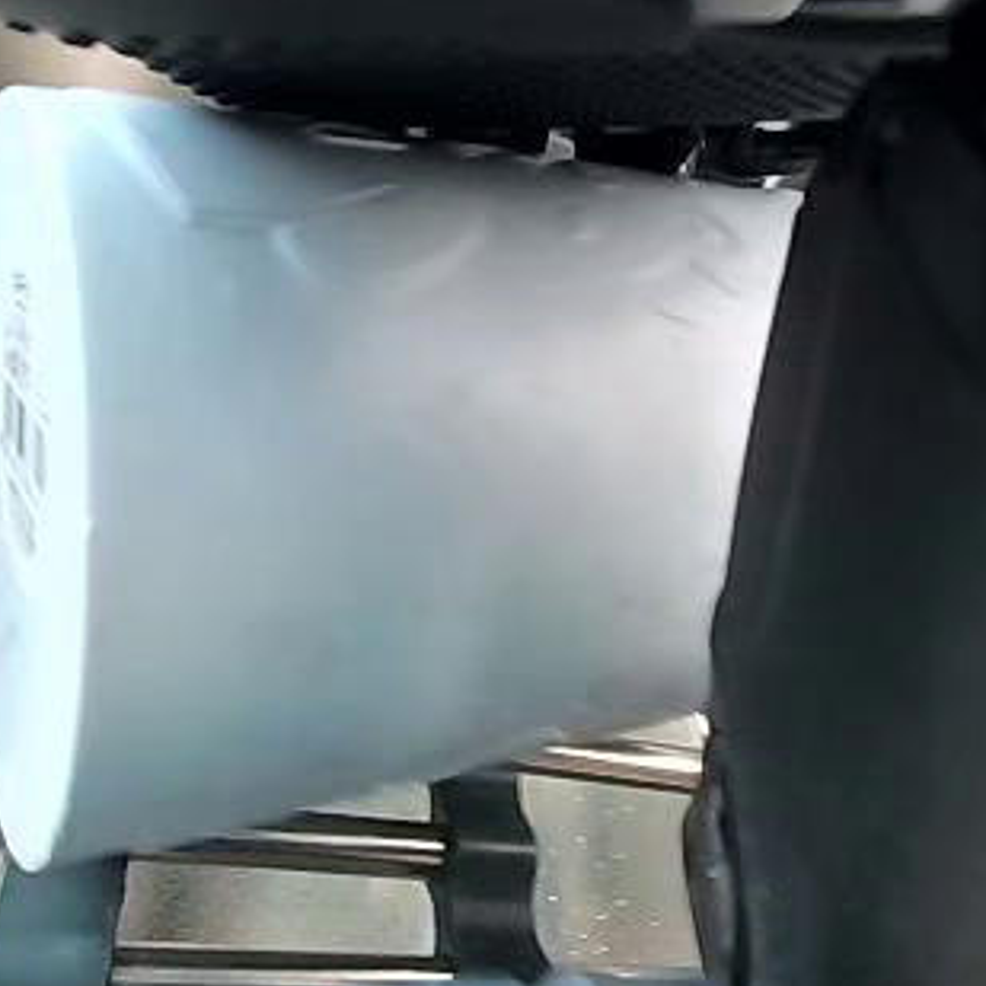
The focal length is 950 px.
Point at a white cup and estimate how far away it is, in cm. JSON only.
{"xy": [327, 470], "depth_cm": 7.4}
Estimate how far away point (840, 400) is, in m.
0.056
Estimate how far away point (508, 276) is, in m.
0.082
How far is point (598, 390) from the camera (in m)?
0.082
